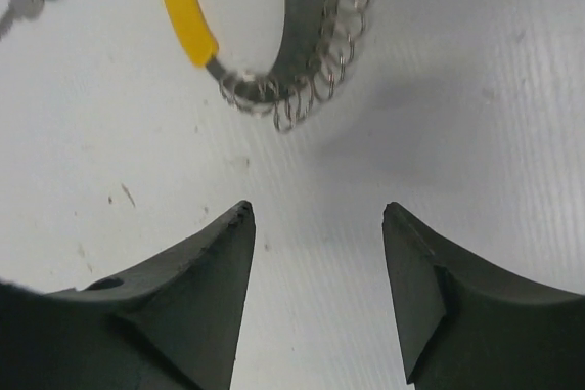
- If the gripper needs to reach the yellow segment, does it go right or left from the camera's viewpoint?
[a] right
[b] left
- [b]
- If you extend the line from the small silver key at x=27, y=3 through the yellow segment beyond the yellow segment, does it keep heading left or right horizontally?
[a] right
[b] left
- [a]
